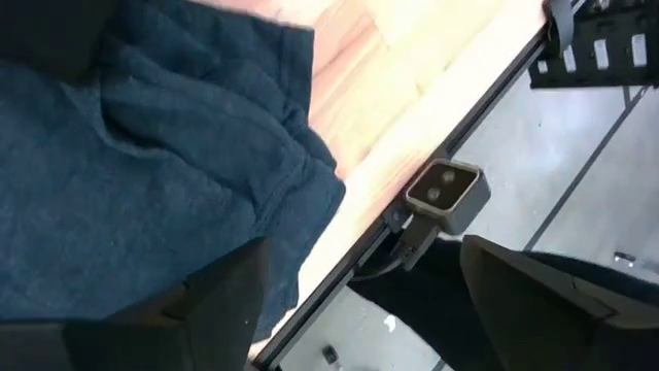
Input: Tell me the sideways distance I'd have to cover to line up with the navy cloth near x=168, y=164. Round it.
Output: From here, 0.08m left.
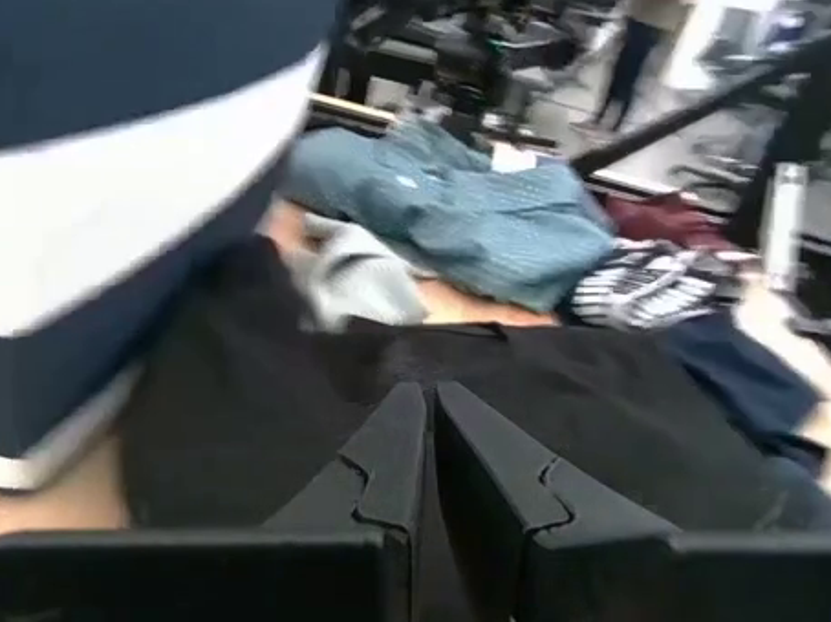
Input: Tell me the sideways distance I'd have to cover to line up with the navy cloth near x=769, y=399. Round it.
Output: From here, 0.26m right.
